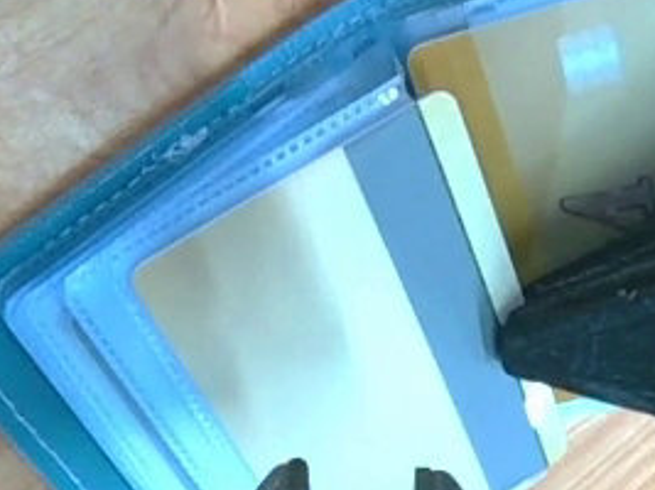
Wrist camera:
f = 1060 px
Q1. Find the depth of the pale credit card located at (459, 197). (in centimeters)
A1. About 16.6 cm

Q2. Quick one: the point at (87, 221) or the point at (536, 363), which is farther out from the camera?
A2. The point at (536, 363)

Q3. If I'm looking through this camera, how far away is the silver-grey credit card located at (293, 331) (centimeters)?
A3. About 16.4 cm

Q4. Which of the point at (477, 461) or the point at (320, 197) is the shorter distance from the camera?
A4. The point at (320, 197)

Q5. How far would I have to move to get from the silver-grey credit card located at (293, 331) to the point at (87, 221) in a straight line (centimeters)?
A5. About 3.5 cm

